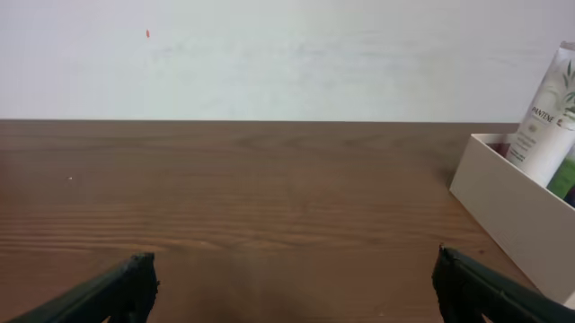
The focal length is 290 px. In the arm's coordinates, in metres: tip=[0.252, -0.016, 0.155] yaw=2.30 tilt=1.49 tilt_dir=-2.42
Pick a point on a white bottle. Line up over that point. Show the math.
White bottle: pixel (544, 140)
Where the gripper would land: below the image
Offset right in the image ≈ 0.268 m
Offset up in the image ≈ 0.206 m
Image right, in the arm's axes = (cos(yaw), sin(yaw)) = (cos(2.30), sin(2.30)) = (-0.666, 0.746)
Image up, in the arm's axes = (-sin(yaw), cos(yaw)) = (-0.746, -0.666)
Move = offset right · image right + offset up · image up = 0.268 · (-0.666, 0.746) + 0.206 · (-0.746, -0.666) = (-0.332, 0.063) m
Goal = tip + move = (0.252, -0.016) + (-0.332, 0.063) = (-0.080, 0.047) m
Length of the move = √((-0.332)² + 0.063²) = 0.338 m
Lined up before moving (within 0.02 m)? 0.338 ≥ 0.02, so no
